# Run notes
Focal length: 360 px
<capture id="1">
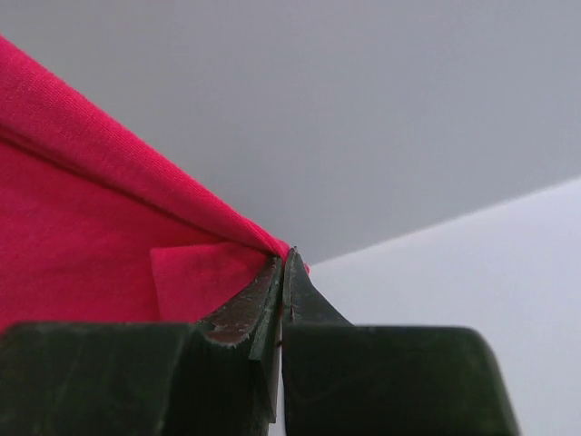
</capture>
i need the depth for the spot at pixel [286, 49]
39.6 centimetres
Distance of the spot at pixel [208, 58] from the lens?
41.8 centimetres
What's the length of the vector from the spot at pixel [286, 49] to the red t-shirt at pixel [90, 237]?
31.9 centimetres
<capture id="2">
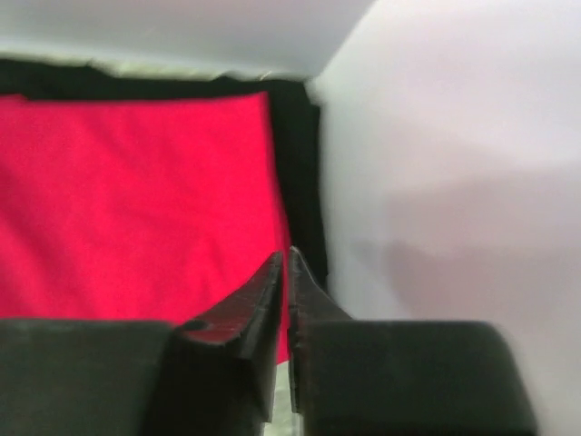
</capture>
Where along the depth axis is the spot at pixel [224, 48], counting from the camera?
29.2 centimetres
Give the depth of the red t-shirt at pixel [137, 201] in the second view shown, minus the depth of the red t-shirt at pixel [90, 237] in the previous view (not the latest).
11.8 centimetres
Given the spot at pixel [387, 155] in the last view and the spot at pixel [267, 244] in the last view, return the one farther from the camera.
The spot at pixel [267, 244] in the last view
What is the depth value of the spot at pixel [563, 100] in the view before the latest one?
38.5 centimetres
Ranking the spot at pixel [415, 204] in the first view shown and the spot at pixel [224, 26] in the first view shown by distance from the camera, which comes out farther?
The spot at pixel [415, 204] in the first view shown
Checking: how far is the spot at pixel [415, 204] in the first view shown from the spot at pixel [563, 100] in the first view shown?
21.5 centimetres
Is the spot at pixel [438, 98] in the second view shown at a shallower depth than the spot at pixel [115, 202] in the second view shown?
Yes
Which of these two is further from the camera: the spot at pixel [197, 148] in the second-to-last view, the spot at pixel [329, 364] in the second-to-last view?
The spot at pixel [197, 148] in the second-to-last view
